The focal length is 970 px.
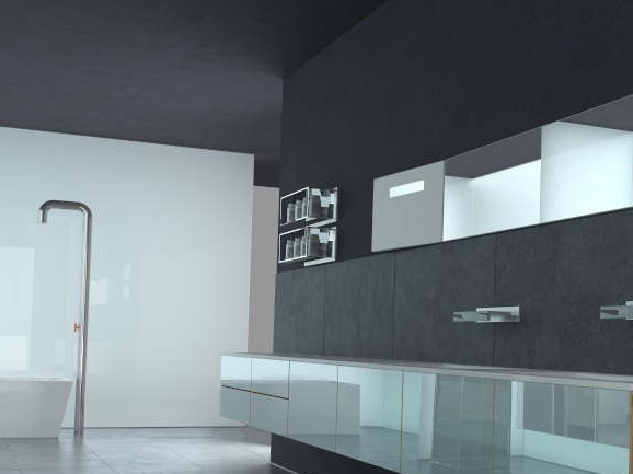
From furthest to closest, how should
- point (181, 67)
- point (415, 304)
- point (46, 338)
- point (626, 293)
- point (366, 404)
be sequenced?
point (46, 338) > point (181, 67) > point (415, 304) > point (366, 404) > point (626, 293)

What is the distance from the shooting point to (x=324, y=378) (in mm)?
6072

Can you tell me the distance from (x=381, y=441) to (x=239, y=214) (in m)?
8.59

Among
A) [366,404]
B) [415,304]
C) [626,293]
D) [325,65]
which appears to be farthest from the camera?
[325,65]

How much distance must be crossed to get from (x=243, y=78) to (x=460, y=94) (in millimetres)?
4023

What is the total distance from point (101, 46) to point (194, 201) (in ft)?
14.8

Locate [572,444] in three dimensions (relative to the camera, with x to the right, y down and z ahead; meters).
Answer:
(0.96, 0.78, 3.55)

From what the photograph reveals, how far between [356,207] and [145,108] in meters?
4.41

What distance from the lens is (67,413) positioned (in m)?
12.5

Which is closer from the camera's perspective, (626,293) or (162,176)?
(626,293)

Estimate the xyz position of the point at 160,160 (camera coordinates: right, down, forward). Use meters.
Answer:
(-2.07, -1.01, 13.24)

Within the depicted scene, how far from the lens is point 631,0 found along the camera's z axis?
464 cm

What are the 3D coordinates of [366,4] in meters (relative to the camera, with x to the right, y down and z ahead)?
(0.39, -1.77, 7.58)

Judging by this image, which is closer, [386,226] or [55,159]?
[386,226]

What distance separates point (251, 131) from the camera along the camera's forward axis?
40.4 ft

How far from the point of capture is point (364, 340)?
7374mm

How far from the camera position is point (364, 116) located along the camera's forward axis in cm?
775

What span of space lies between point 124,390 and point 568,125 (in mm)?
9065

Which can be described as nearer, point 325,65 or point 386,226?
point 386,226

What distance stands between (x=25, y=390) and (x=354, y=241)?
532 centimetres

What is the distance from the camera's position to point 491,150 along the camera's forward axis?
225 inches

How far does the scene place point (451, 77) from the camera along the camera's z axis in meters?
6.36

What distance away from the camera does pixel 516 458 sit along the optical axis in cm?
391
